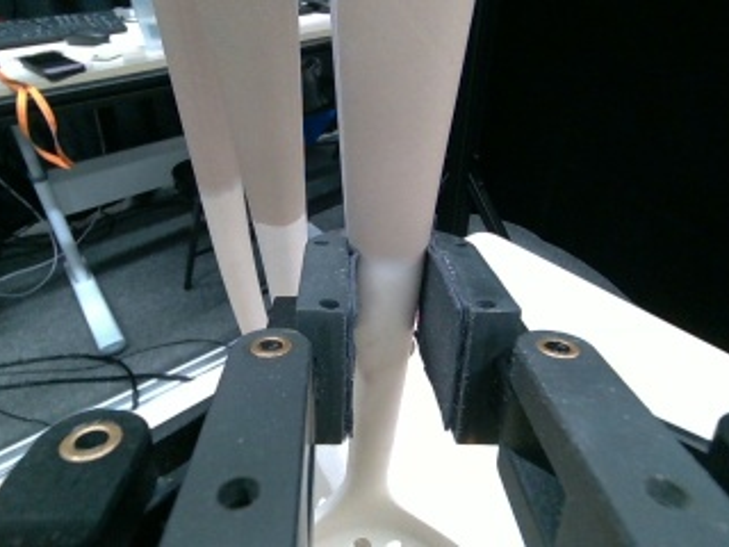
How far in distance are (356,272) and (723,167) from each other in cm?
128.4

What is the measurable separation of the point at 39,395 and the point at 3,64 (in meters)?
0.80

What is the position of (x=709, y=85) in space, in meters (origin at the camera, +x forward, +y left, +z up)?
(1.050, -0.727, 0.396)

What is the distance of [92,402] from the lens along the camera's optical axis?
4.114ft

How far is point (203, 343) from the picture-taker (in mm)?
1426

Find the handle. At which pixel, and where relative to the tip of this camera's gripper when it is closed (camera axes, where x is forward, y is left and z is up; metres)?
(395, 172), offset (-0.026, 0.002, 0.020)

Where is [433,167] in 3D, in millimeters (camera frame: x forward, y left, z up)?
(88, -12, 19)

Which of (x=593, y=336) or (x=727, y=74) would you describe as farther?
(x=727, y=74)

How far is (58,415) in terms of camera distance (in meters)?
1.22

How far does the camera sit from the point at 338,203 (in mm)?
1292

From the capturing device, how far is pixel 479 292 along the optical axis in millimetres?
86

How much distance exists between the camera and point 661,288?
1.33 metres

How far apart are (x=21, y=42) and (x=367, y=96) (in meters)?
1.41

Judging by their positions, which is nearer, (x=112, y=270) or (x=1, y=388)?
(x=1, y=388)

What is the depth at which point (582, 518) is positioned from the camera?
5.5 cm

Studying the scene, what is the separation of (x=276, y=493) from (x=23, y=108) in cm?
95.9

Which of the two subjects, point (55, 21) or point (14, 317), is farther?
point (14, 317)

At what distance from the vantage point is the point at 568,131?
1.35 meters
